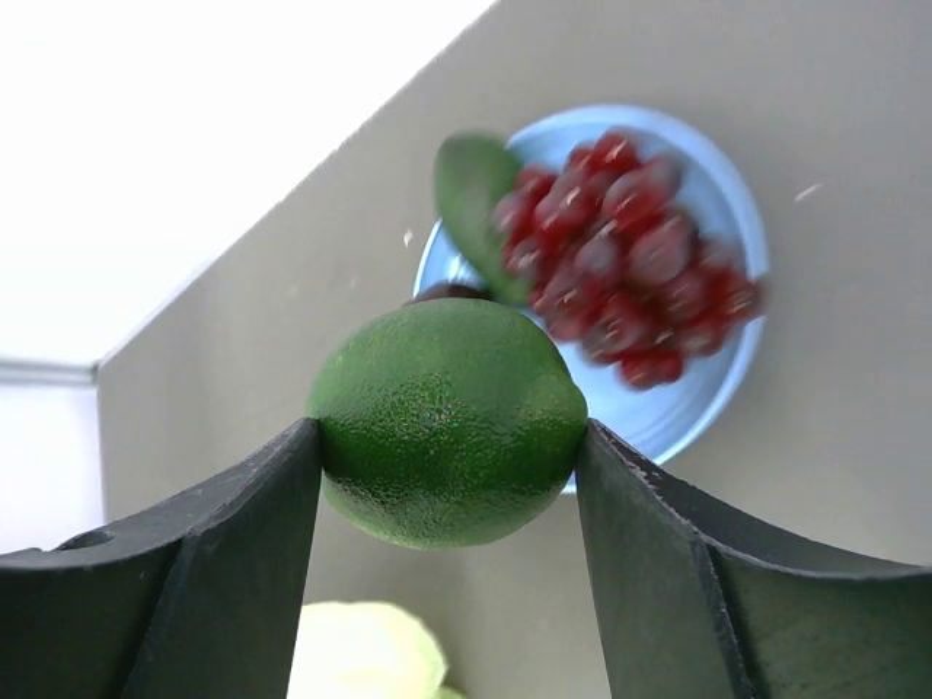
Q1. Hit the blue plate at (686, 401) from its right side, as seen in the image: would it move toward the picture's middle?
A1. yes

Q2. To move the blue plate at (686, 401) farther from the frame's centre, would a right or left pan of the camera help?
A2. left

